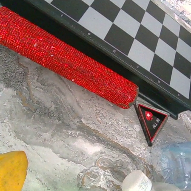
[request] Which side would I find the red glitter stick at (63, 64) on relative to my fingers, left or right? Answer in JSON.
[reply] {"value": "left"}
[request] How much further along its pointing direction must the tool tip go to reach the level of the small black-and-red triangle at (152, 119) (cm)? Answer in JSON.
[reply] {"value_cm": 14.8}
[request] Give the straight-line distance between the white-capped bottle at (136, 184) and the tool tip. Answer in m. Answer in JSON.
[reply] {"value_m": 0.100}
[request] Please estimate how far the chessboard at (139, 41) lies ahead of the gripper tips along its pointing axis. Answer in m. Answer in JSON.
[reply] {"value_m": 0.199}
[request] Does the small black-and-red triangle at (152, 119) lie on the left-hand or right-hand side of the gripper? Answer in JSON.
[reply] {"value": "right"}
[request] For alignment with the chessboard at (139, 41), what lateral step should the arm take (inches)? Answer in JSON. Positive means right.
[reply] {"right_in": 1.8}
